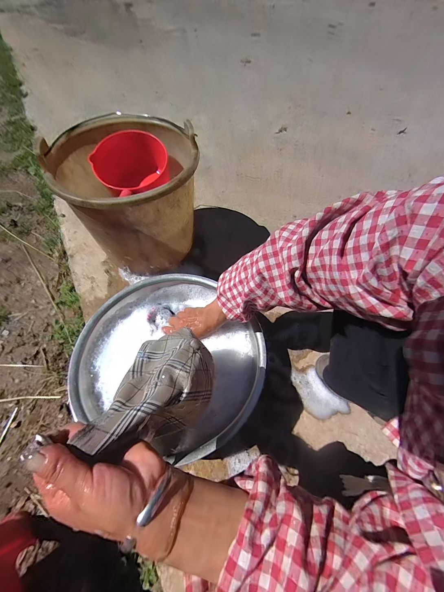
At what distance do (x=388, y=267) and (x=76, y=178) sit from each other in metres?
0.70

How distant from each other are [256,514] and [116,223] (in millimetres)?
508

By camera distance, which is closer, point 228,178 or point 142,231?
point 142,231

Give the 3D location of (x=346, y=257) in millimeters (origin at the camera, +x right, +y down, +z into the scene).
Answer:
(126, -39, 240)

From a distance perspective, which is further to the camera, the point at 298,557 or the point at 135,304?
the point at 135,304

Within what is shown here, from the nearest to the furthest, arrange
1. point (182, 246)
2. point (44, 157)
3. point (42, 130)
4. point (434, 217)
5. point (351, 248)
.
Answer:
point (434, 217) → point (351, 248) → point (44, 157) → point (182, 246) → point (42, 130)

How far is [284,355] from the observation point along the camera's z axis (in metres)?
0.59

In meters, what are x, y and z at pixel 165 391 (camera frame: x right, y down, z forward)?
(-0.055, 0.094, 0.234)

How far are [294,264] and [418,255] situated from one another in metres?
0.12

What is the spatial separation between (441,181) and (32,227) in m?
1.05

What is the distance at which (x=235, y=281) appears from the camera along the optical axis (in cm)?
38.3

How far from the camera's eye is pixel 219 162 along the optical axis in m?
1.03

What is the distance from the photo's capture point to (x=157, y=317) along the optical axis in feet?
1.81

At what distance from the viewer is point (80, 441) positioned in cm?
18.8

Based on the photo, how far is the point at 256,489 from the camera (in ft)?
0.66

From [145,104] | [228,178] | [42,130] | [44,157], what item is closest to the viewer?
[44,157]

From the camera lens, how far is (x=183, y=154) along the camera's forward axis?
625 mm

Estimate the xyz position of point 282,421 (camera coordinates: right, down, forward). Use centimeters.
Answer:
(12.6, 26.4, 49.9)

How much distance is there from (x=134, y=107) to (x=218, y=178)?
2.608 feet

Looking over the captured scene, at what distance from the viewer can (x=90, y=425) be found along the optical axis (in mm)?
200

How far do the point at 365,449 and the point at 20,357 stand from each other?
0.81 metres

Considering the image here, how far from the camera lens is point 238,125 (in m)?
1.18

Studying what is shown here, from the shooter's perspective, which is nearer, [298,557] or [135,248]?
[298,557]
